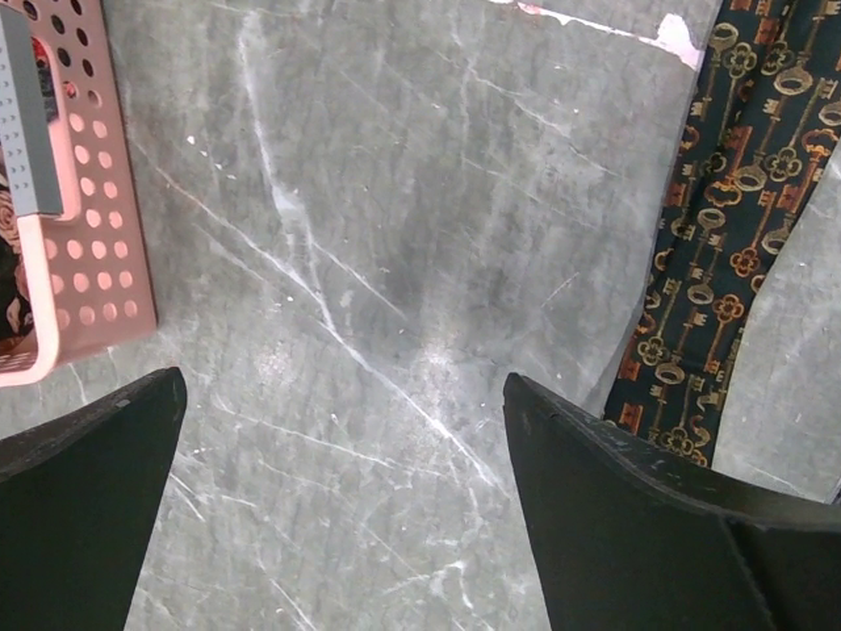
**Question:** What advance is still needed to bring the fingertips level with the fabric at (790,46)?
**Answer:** 12.9 centimetres

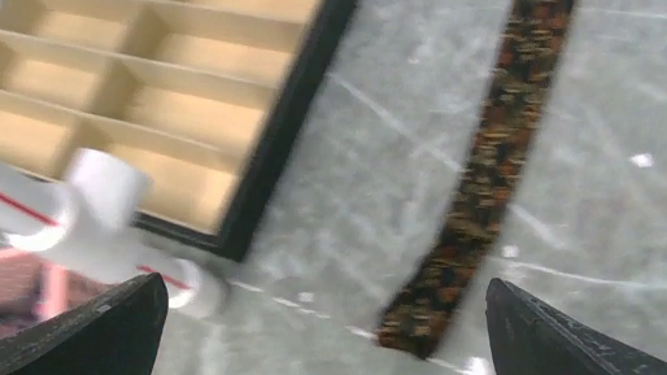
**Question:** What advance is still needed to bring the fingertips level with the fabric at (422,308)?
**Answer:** 8.6 centimetres

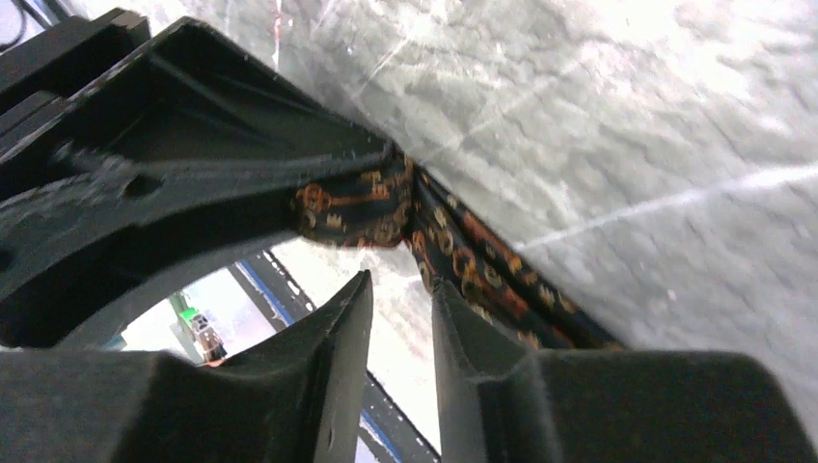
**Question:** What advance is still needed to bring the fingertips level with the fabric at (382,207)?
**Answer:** 2.2 centimetres

